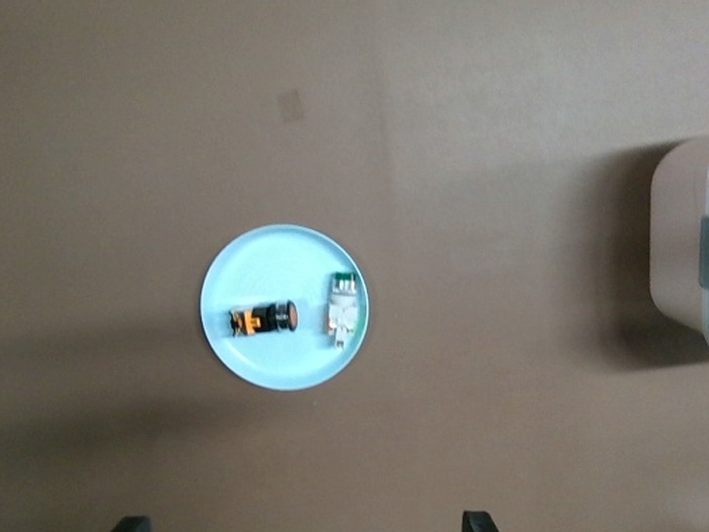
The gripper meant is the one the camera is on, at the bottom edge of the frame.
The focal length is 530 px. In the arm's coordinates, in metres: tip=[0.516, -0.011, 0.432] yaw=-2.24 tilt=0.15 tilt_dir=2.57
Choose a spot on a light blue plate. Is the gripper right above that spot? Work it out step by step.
Light blue plate: pixel (275, 263)
Where the gripper would land: (328, 289)
Offset right in the picture ≈ -0.059 m
Offset up in the picture ≈ 0.031 m
Picture right, in the arm's axes = (cos(yaw), sin(yaw)) = (cos(-2.24), sin(-2.24)) = (-0.620, -0.784)
Picture up, in the arm's axes = (-sin(yaw), cos(yaw)) = (0.784, -0.620)
Move = offset right × picture right + offset up × picture up = -0.059 × (-0.620, -0.784) + 0.031 × (0.784, -0.620) = (0.061, 0.027) m
Target = tip + move = (0.516, -0.011) + (0.061, 0.027) = (0.577, 0.016) m
Length of the move = √(0.061² + 0.027²) = 0.067 m
Lined up (within 0.02 m)? 0.067 ≥ 0.02, so no
